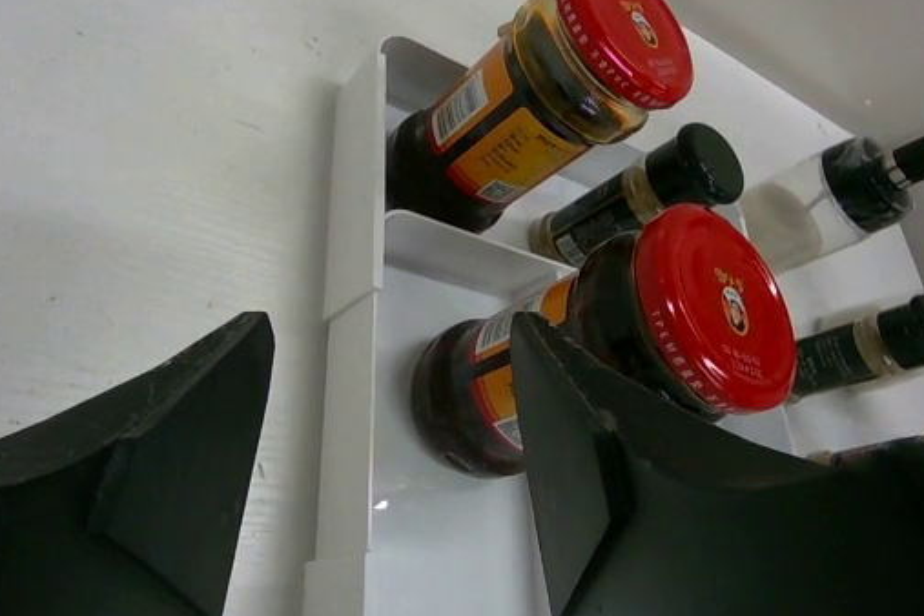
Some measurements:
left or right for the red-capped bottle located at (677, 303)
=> right
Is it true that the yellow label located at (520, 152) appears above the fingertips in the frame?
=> yes
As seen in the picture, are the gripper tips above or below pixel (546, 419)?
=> above
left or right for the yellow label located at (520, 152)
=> right
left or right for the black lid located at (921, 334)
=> right
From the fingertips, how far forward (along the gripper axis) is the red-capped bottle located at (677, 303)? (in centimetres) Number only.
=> 3.2
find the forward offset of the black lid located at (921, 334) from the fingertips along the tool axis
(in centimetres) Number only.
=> 12.9
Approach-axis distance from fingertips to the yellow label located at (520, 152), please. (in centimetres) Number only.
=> 12.9
